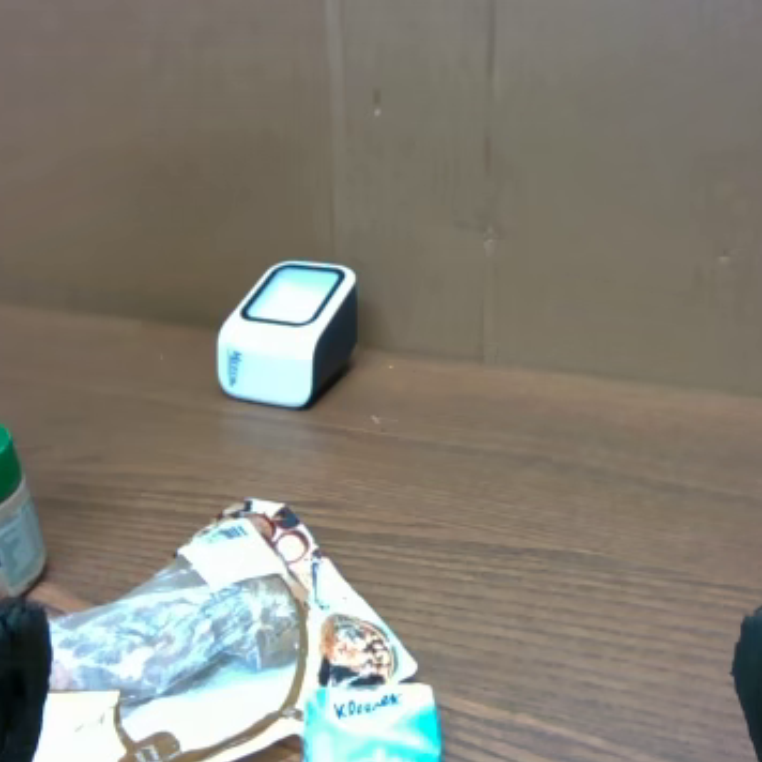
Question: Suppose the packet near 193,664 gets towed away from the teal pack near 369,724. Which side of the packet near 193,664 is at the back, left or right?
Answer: right

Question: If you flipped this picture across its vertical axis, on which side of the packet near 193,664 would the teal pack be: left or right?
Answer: left

